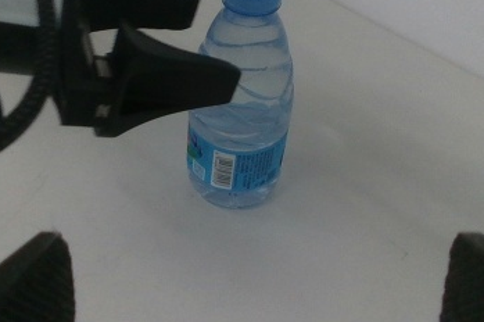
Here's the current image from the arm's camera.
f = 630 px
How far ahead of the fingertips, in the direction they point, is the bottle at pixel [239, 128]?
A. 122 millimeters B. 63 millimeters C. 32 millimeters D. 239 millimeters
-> D
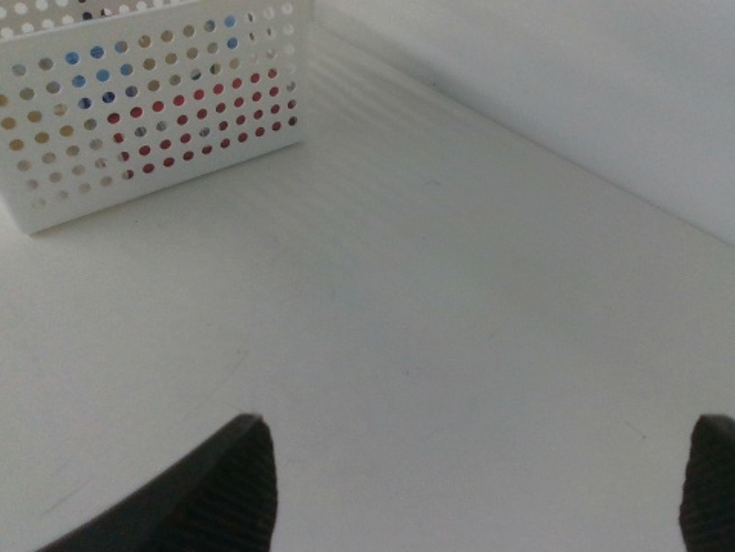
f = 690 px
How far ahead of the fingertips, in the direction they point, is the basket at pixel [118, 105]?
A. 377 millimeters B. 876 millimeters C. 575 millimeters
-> A
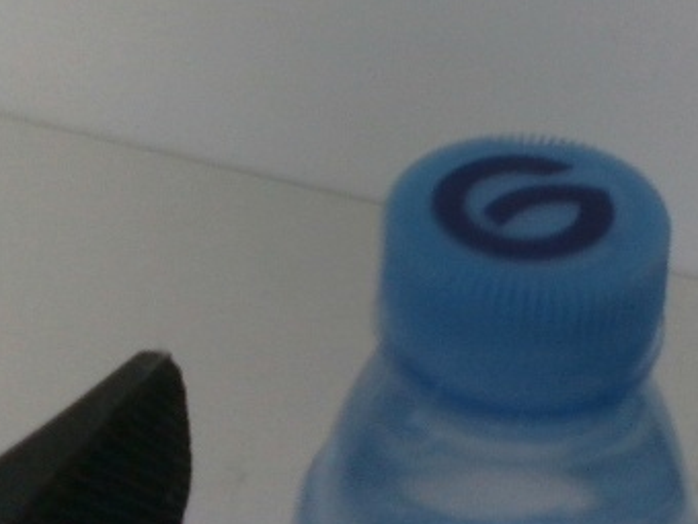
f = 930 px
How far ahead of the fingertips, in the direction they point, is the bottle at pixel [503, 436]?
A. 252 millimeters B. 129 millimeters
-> B
